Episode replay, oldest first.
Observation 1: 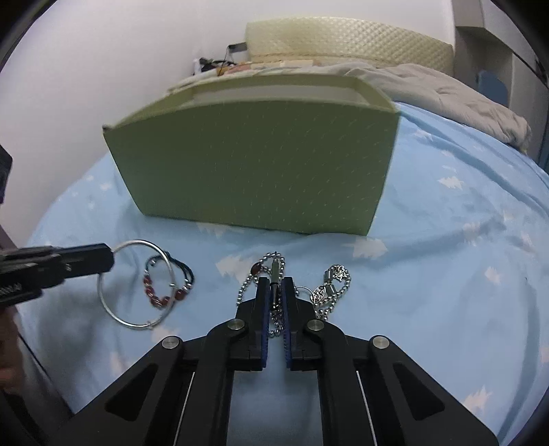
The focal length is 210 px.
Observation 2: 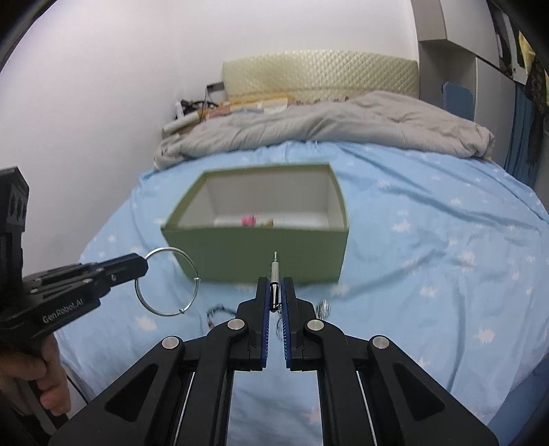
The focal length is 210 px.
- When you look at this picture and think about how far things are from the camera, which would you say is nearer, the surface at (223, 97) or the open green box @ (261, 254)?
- The nearer one is the open green box @ (261, 254).
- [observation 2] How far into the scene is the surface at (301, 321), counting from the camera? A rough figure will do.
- 0.08 m, roughly.
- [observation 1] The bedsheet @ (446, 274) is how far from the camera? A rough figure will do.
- That's 0.12 m.
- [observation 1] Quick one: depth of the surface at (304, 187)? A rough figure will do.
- The depth is 0.14 m.
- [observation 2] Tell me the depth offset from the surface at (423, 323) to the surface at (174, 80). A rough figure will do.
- By about 1.21 m.
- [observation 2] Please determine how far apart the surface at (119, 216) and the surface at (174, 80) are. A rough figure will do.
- Roughly 1.64 m in a straight line.
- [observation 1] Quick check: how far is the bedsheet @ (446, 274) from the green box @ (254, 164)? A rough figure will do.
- About 0.17 m apart.
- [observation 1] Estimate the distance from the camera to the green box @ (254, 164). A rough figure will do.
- It's roughly 0.14 m from the lens.
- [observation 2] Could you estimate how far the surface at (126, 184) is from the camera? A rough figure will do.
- The camera is 1.09 m from the surface at (126, 184).
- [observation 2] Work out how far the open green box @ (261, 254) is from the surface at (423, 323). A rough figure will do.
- Close to 0.24 m.
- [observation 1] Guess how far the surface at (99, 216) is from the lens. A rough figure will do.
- Around 0.23 m.
